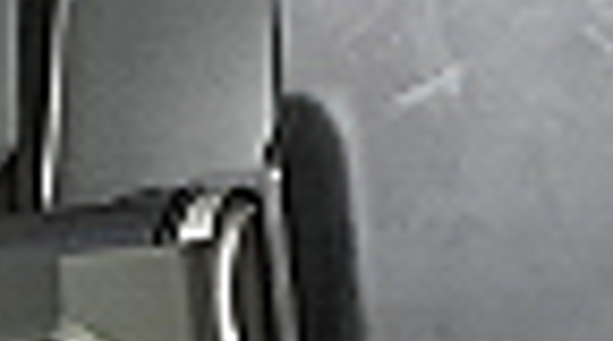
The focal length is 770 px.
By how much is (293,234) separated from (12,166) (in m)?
0.221

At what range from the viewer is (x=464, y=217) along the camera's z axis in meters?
0.402

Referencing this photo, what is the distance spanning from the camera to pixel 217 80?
1.673 ft

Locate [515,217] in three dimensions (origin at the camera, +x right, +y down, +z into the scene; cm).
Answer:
(10.5, 2.4, 39.5)

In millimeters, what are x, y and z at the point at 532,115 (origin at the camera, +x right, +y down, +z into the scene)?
(115, -28, 402)

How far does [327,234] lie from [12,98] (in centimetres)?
25.9

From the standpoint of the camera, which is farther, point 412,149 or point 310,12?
point 310,12

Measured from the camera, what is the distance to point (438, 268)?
1.317ft

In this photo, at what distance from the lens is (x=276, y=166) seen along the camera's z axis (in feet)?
1.322

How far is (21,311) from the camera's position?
0.261m

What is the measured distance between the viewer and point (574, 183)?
39.0cm

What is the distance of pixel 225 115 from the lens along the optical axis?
49.9cm

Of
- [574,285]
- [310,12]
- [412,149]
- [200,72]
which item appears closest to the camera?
[574,285]

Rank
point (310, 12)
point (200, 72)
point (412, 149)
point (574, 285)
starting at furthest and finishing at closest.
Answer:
point (200, 72) → point (310, 12) → point (412, 149) → point (574, 285)

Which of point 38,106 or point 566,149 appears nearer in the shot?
point 566,149

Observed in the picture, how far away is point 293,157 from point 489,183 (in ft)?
0.355

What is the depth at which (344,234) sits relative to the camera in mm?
418

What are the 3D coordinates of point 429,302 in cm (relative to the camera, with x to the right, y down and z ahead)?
(6.4, 6.9, 39.9)

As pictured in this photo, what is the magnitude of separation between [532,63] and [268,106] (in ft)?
0.534

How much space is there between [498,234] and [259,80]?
185mm

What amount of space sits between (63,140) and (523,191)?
324 mm

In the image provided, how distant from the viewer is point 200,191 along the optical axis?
39.3 centimetres

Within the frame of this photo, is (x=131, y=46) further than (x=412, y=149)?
Yes
